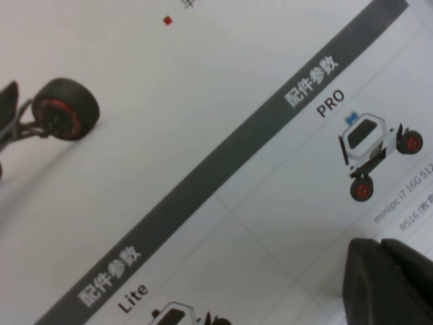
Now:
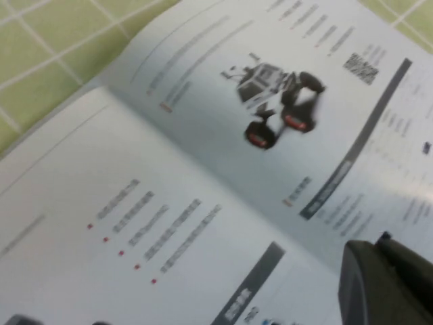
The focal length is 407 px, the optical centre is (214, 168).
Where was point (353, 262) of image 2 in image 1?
on the gripper
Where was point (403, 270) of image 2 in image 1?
on the gripper
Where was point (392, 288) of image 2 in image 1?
on the gripper
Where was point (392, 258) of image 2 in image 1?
on the gripper
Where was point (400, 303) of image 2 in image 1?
on the gripper
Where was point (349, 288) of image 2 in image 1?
on the gripper
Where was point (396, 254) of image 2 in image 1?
on the gripper
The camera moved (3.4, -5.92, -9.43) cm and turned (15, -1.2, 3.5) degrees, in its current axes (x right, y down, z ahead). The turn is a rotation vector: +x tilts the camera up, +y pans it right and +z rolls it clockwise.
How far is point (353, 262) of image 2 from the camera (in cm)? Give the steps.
Same point in image 1: it moves with the camera, so can't triangulate
Depth ≈ 10.2 cm
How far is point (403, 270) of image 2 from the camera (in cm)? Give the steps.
Same point in image 1: it moves with the camera, so can't triangulate
Depth ≈ 9.2 cm
